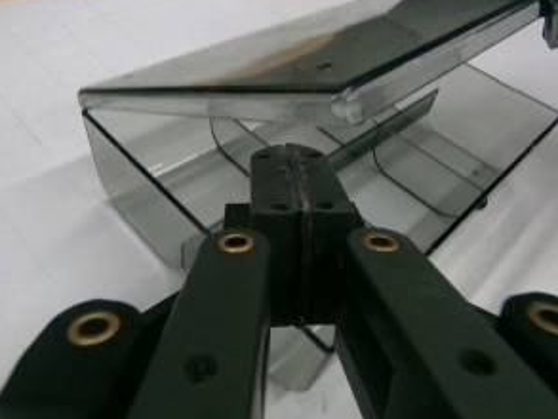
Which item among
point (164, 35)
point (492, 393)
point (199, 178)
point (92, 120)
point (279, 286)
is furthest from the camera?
point (164, 35)

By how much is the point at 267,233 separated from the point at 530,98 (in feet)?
0.630

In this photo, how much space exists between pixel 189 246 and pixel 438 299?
9.2 centimetres

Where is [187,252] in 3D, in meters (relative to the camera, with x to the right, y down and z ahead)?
(-0.031, 0.015, 0.140)

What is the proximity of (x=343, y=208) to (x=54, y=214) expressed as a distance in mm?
140

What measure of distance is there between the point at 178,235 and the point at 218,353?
0.302 feet

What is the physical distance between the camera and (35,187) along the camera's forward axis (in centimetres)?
17.7

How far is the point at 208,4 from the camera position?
0.320 meters

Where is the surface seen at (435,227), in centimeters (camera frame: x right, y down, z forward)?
(7.5, 0.9, 20.2)

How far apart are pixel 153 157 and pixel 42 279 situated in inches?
2.98

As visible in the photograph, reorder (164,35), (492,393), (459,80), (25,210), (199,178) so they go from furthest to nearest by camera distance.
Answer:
(164,35)
(459,80)
(199,178)
(25,210)
(492,393)

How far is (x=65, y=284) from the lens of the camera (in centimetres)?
15.0

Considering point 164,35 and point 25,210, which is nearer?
point 25,210

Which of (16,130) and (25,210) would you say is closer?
(25,210)

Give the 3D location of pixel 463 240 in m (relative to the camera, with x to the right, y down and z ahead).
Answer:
(0.088, 0.015, 0.200)

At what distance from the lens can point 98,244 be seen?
16.4 cm

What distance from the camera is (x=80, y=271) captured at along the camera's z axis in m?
0.155

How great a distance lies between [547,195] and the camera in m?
0.234

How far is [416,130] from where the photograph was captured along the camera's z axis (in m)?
0.246

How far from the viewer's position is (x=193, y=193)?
18.9 cm

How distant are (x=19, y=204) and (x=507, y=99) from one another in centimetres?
23.8

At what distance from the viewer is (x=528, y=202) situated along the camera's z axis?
0.227m
